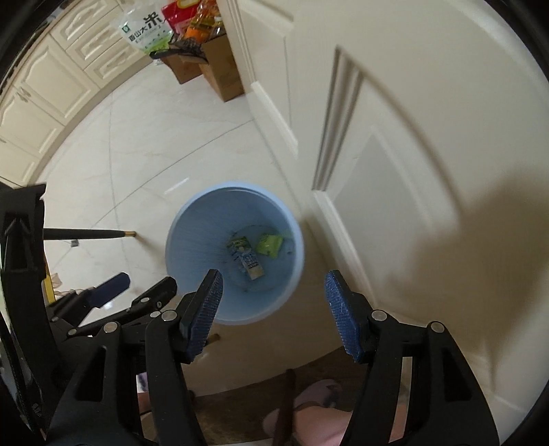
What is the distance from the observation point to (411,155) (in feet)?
0.316

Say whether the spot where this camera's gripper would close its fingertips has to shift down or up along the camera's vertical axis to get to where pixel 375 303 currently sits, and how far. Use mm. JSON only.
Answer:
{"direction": "down", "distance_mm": 91}

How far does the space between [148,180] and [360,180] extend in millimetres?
729

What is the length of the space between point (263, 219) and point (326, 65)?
0.412 meters

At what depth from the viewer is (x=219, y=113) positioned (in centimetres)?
69.5

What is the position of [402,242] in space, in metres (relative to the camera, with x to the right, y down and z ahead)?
(0.109, 0.017, 0.150)

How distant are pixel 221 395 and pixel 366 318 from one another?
700mm

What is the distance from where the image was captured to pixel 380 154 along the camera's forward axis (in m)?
0.131

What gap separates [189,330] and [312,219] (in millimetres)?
435

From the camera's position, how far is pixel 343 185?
0.234 metres

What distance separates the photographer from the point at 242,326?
1.778ft

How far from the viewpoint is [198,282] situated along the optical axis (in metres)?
0.397

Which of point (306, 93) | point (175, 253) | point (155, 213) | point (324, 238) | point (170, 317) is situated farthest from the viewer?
point (155, 213)

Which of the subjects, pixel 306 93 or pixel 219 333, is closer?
pixel 306 93

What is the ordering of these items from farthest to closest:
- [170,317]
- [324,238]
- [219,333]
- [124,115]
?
[124,115] → [219,333] → [324,238] → [170,317]

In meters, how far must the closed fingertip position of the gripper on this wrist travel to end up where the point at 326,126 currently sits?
0.139

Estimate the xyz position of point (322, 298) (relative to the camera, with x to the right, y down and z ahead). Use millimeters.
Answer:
(139, 208, 539)

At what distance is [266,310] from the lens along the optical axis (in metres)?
0.297

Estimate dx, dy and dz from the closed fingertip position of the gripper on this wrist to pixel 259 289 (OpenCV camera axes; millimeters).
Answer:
(-32, 139, 405)

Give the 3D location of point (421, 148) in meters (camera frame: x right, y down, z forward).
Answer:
(0.079, -0.038, 0.085)

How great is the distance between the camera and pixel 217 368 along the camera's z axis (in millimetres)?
518

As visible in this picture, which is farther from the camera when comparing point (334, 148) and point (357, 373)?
point (357, 373)

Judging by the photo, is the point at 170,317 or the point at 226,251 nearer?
the point at 170,317

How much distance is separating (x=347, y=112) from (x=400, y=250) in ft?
0.404

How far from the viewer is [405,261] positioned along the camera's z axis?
15.7 cm

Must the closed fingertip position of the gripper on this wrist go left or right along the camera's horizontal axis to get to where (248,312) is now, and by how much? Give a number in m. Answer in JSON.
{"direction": "left", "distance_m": 0.039}

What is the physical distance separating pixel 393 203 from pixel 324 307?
466 mm
